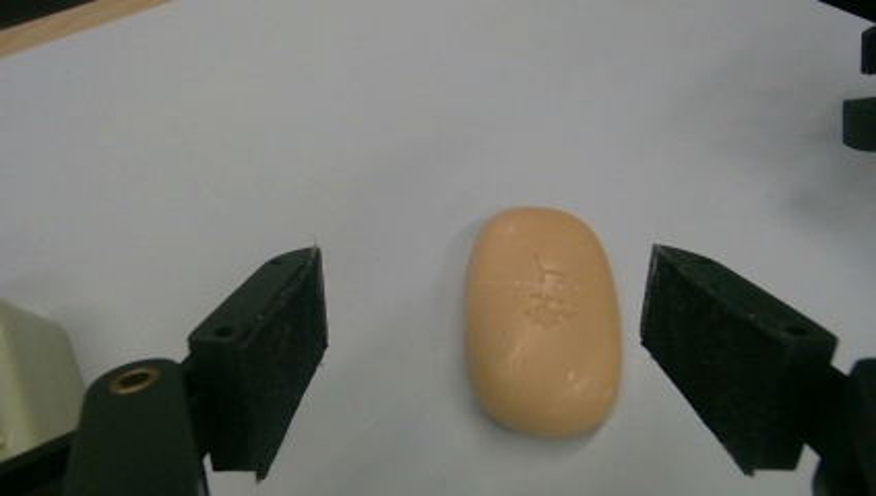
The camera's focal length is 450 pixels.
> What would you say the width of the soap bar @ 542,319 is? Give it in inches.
2.1
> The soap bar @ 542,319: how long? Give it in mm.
87
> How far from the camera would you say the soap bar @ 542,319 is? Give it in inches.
6.1
